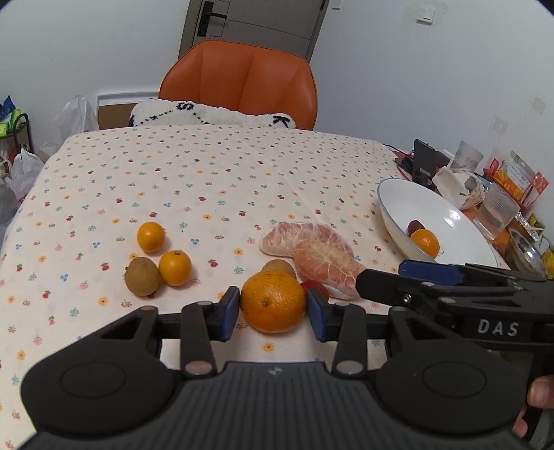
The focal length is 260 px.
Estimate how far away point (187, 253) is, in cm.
20.5
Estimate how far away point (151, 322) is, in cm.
8.3
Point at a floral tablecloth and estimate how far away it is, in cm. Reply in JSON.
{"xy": [207, 180], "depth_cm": 29.3}
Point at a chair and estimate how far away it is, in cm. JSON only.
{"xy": [242, 80], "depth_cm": 71.2}
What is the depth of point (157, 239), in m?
0.189
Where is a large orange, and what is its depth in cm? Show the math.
Location: (273, 301)
Edges: (253, 275), (292, 329)
Size in pixels = sqrt((292 - 253)^2 + (329 - 275)^2) = 67 px
Actual size ≈ 4.0 cm
Depth = focal length * actual size / size in pixels = 260 * 4.0 / 67 = 15.5 cm
